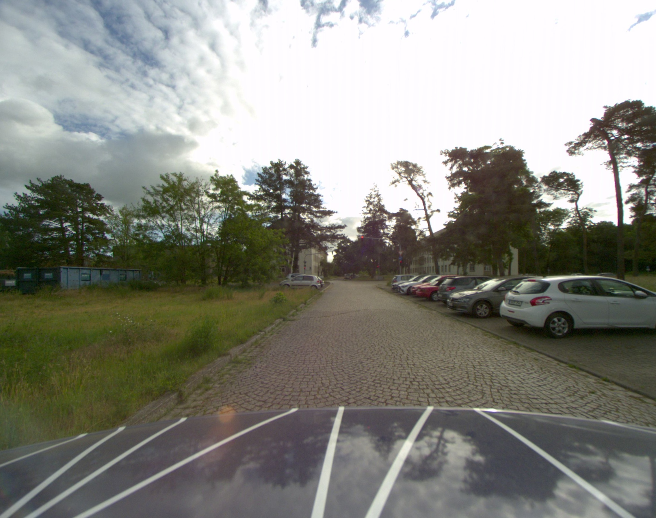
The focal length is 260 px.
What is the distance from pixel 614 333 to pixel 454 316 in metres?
4.15

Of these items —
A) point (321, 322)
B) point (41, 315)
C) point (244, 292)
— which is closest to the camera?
point (321, 322)

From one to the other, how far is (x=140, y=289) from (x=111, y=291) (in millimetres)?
2342

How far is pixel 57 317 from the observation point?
418 inches

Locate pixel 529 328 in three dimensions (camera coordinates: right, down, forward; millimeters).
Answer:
(4923, 1682, 6048)

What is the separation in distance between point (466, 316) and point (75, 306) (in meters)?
17.2

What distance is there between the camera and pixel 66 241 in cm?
4428

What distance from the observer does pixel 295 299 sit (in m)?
14.8

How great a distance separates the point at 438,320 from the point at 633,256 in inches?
2159

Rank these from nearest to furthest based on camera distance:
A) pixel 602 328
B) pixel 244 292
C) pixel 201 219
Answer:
pixel 602 328, pixel 244 292, pixel 201 219

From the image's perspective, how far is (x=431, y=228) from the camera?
41819 mm

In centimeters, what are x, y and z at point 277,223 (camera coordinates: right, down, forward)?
(-763, -533, 4164)

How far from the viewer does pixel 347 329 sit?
7820 millimetres

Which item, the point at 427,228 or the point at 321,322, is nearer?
the point at 321,322

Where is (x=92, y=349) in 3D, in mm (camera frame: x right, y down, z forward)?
(-4874, 1899, 5642)

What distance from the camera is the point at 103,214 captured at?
49.5 metres

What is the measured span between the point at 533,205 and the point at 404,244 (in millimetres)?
33176

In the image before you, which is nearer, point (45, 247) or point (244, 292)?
point (244, 292)

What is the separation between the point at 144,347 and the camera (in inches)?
203

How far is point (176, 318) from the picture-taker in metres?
9.51

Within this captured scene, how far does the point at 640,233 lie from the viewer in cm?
4219

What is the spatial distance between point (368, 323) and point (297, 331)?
2.47 metres
